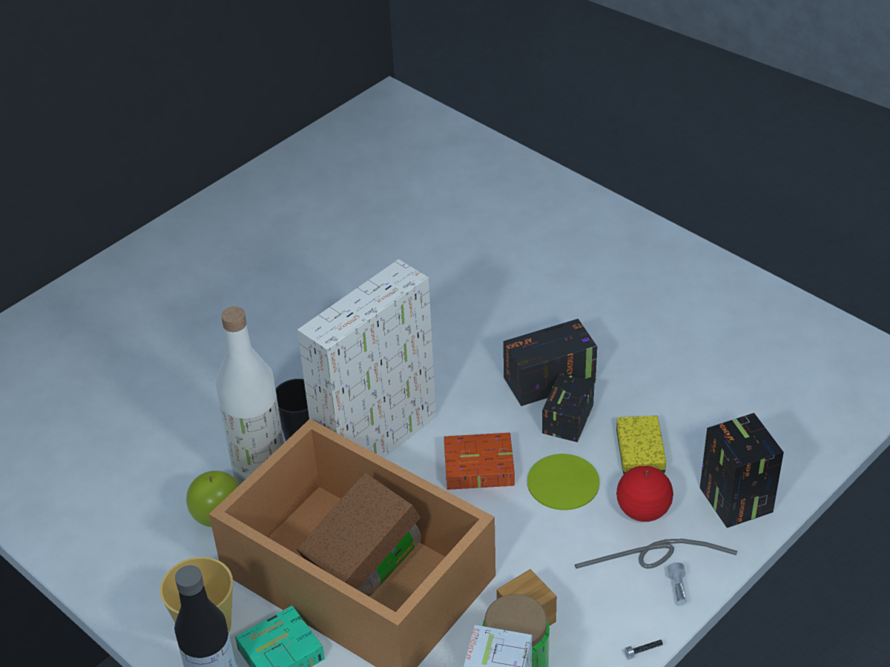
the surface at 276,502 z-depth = 2.03m
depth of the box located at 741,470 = 1.96m
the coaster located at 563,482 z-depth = 2.10m
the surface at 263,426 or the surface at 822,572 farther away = The surface at 822,572
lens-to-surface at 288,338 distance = 2.33m
